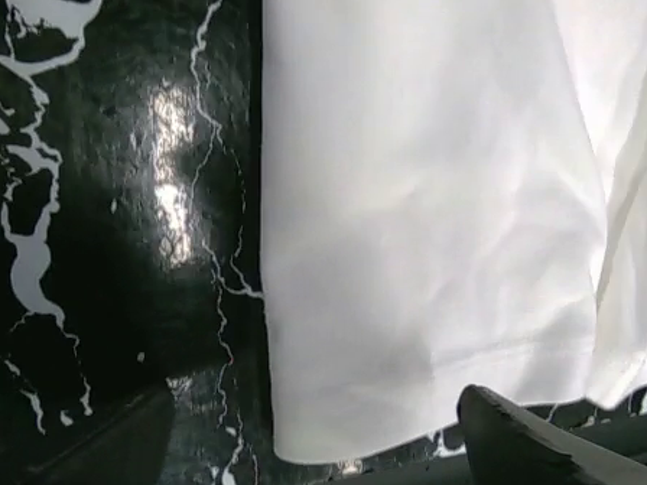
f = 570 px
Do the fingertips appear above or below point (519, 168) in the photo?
below
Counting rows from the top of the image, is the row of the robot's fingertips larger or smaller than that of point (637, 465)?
smaller
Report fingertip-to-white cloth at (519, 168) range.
approximately 0.091 metres
